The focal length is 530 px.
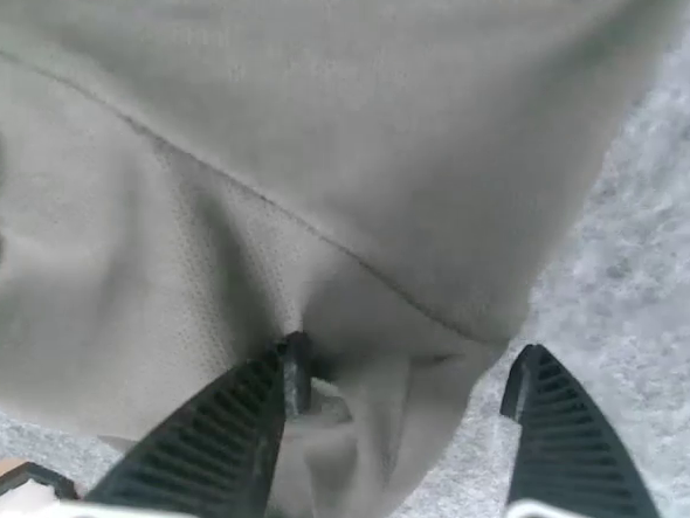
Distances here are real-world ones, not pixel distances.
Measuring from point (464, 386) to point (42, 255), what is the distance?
0.390 feet

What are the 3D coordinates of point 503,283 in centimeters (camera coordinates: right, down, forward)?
(3.9, 0.6, 12.8)

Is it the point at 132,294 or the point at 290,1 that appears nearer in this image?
the point at 290,1

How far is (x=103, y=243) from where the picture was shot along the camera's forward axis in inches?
5.36

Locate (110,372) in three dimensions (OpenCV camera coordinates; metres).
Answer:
(-0.066, 0.032, 0.150)

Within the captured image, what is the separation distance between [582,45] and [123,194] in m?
0.106

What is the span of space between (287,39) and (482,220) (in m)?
0.058

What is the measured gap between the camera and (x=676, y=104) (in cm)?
10.8

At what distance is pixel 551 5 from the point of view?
97 mm

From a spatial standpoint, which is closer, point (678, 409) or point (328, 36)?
point (328, 36)

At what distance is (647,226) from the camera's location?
0.122 metres

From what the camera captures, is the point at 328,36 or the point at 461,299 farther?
the point at 461,299

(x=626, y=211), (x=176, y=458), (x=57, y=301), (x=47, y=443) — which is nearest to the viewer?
(x=176, y=458)

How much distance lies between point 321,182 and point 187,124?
0.033 m

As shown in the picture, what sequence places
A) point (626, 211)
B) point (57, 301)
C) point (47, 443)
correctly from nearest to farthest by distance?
point (626, 211), point (57, 301), point (47, 443)

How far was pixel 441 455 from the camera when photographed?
167 millimetres

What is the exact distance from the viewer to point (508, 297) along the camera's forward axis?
130 mm

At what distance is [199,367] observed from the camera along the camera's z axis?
0.466 feet

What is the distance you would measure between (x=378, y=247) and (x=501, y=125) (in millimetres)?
39

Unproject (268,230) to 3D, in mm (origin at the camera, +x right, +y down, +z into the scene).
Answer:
(-19, -7, 130)

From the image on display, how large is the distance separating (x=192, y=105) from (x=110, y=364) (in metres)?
0.077

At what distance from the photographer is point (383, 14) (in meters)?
0.103

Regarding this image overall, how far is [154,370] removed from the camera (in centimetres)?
14.6
